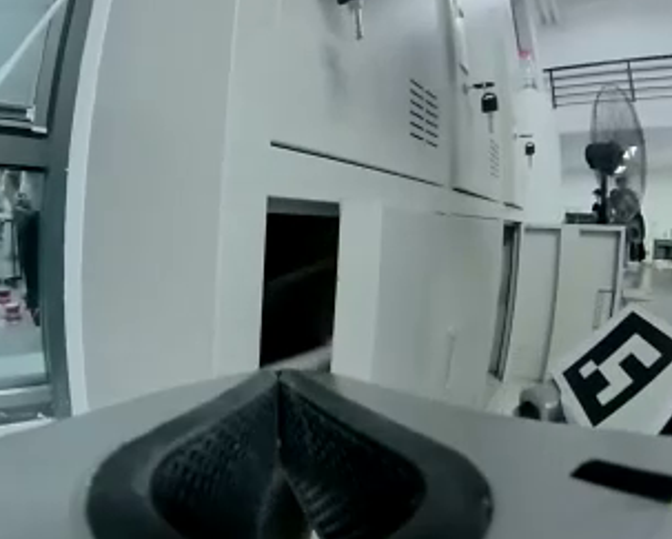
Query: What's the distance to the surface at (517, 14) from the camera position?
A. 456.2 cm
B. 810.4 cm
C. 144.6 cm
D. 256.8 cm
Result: A
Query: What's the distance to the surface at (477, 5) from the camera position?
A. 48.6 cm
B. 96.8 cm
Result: A
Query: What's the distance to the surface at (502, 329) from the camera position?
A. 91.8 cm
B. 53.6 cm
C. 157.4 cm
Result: A
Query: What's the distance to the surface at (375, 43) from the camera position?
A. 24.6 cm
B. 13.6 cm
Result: A
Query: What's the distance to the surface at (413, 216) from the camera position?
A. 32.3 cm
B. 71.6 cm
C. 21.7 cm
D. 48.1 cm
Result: A
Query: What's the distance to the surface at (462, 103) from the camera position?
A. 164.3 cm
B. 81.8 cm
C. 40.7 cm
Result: C
